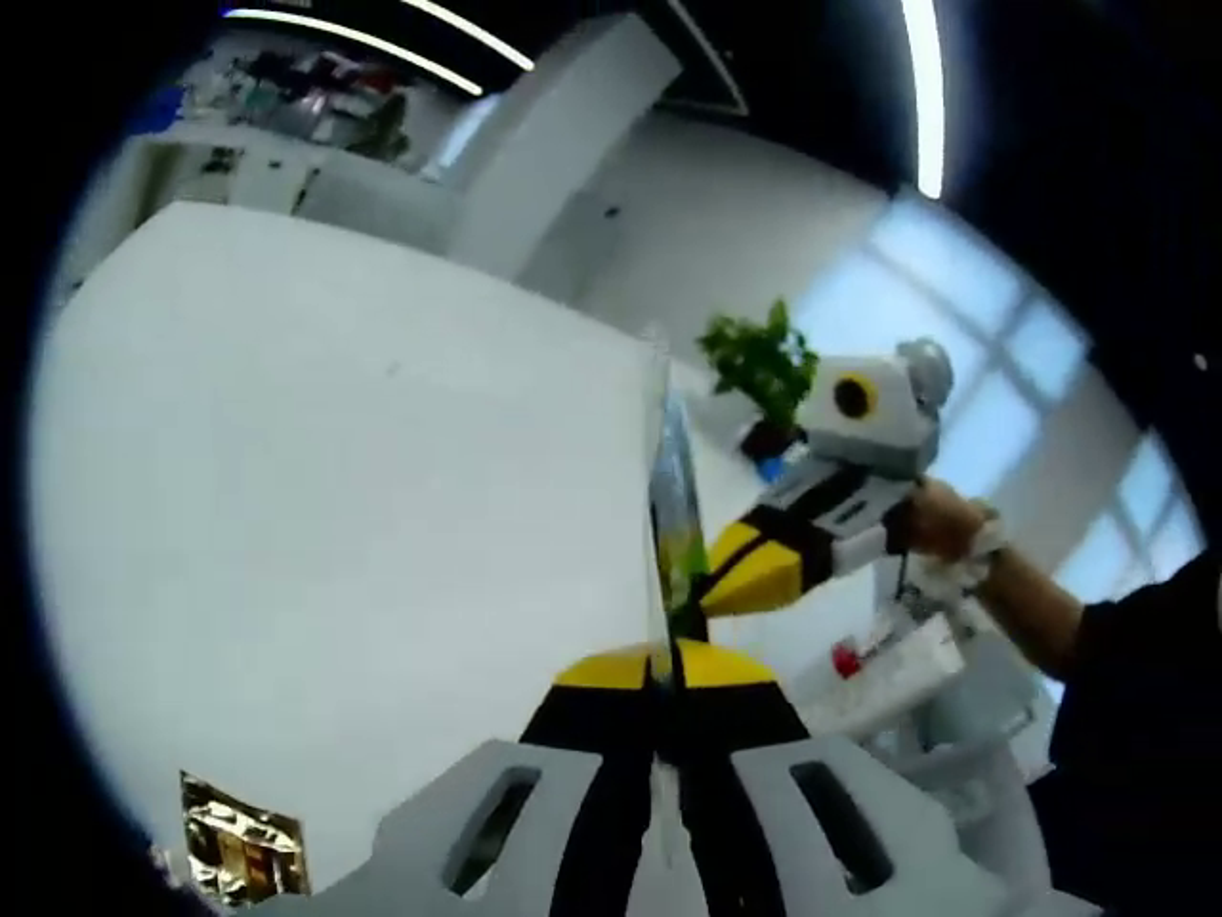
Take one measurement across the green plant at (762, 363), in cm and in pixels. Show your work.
Actual size ≈ 31.2 cm
Edge pixels: (746, 319), (787, 433)
Size in pixels = √((787 - 746)² + (433 - 319)²) = 121 px
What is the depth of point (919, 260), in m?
1.850
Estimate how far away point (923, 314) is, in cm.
189.0
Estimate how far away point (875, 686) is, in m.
0.154
